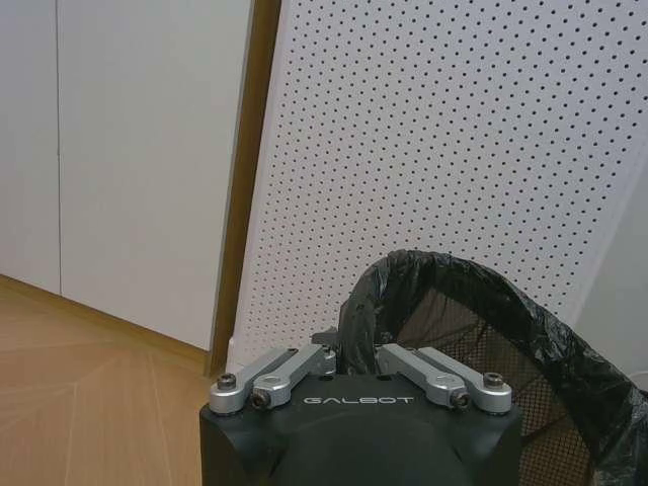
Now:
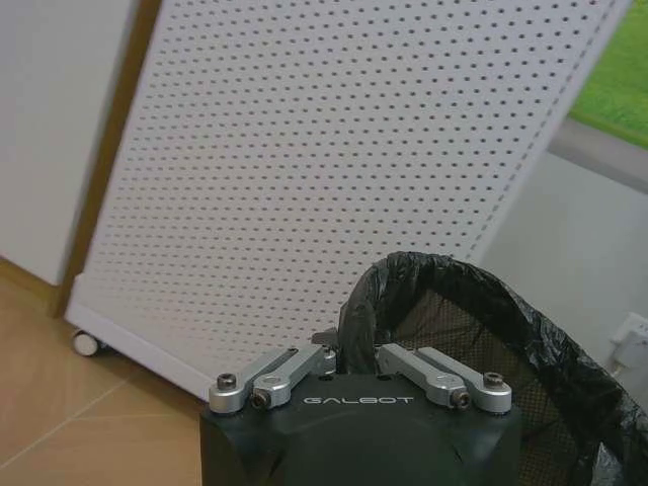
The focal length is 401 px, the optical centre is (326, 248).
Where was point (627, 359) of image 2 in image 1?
out of view
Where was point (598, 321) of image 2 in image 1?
out of view
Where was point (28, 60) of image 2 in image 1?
[158, 172]
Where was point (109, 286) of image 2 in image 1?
[259, 345]
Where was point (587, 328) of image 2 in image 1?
out of view
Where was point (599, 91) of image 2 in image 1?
out of view
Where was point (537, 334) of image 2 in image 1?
on the gripper
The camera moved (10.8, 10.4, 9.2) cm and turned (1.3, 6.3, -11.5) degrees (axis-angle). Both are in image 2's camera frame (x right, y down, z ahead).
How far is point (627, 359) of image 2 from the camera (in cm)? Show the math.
In image 1: out of view, so can't triangulate
Estimated depth ~ 95.0 cm
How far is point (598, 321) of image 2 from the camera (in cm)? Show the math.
In image 1: out of view, so can't triangulate
Estimated depth ~ 97.6 cm
